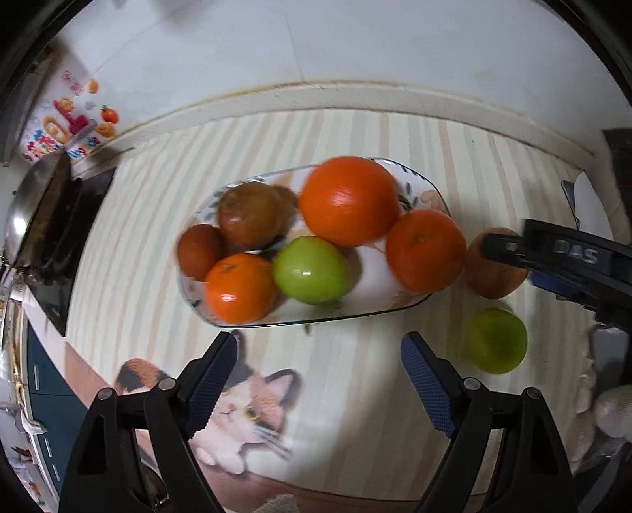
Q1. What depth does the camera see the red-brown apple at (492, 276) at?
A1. About 16.1 centimetres

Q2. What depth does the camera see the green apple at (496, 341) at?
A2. About 14.5 centimetres

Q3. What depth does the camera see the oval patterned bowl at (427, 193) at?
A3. About 21.4 centimetres

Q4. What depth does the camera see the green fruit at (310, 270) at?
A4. About 17.4 centimetres

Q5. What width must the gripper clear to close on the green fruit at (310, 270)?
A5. About 5.5 centimetres

